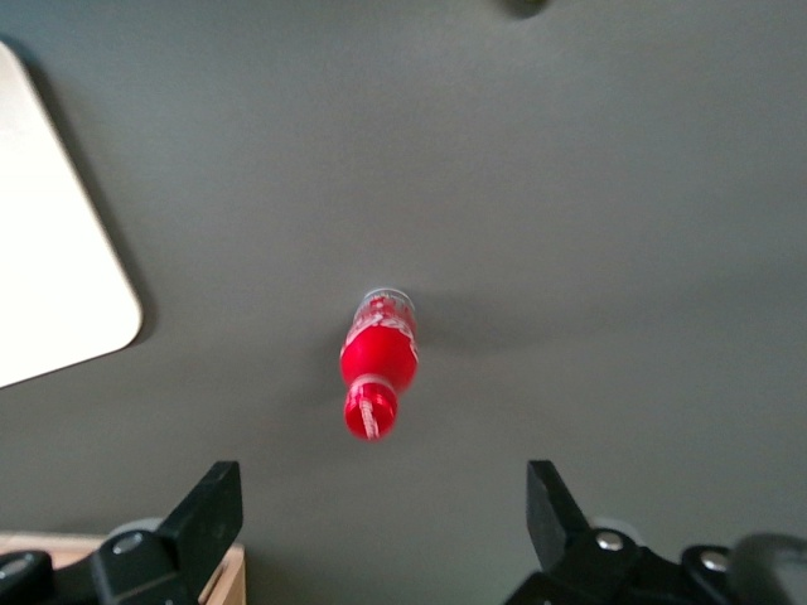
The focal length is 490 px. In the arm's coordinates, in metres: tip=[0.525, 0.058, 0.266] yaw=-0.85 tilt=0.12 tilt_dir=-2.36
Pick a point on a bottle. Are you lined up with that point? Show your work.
Bottle: pixel (380, 352)
Going straight down, the gripper lands at: (393, 321)
Gap right in the image ≈ -0.007 m
Gap up in the image ≈ -0.009 m
Image right, in the arm's axes = (cos(yaw), sin(yaw)) = (cos(-0.85), sin(-0.85)) = (0.660, -0.751)
Image up, in the arm's axes = (-sin(yaw), cos(yaw)) = (0.751, 0.660)
Move = gap right × image right + gap up × image up = -0.007 × (0.660, -0.751) + (-0.009) × (0.751, 0.660) = (-0.011, -0.001) m
Target = tip + move = (0.525, 0.058) + (-0.011, -0.001) = (0.514, 0.057) m
Length of the move = √((-0.011)² + (-0.001)²) = 0.011 m
Lined up (within 0.02 m)? 0.011 < 0.02, so yes
